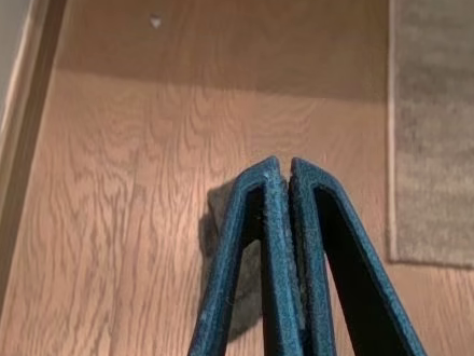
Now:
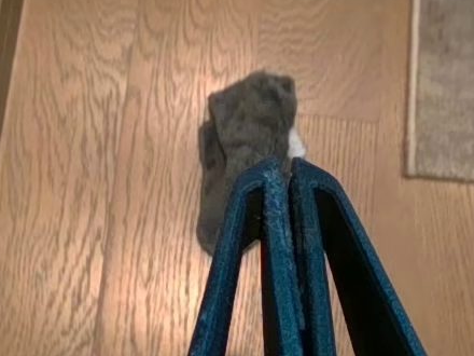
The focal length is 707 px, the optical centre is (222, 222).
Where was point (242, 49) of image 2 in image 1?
[237, 151]
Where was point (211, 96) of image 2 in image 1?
[210, 192]
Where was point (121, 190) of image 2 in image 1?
[127, 277]
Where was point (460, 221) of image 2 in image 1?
[441, 302]
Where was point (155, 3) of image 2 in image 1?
[159, 113]
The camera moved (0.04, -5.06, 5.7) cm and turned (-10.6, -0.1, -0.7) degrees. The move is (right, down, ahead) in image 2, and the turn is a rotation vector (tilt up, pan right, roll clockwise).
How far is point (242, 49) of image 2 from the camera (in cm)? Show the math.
Same point in image 1: (237, 151)
Lens distortion: small
Without the rotation = (237, 151) rotated by (10.6, 0.1, 0.7) degrees = (241, 15)
Shift in y = 15 - 49 = -34 px
Pixels from centre = 15 - 222 = -207 px
Depth = (focal length · move down - pixels from centre · move ahead) / shift = (707 · (-5.06) - (-207) · 5.7) / (-34) = (-3577.42 - (-1179.9)) / (-34) = -2397.52 / (-34) = 70.5 cm
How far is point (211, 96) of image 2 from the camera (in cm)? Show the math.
Same point in image 1: (210, 192)
Lens distortion: small
Without the rotation = (210, 192) rotated by (10.6, 0.1, 0.7) degrees = (212, 58)
Shift in y = 58 - 96 = -38 px
Pixels from centre = 58 - 222 = -164 px
Depth = (focal length · move down - pixels from centre · move ahead) / shift = (707 · (-5.06) - (-164) · 5.7) / (-38) = (-3577.42 - (-934.8)) / (-38) = -2642.62 / (-38) = 69.5 cm
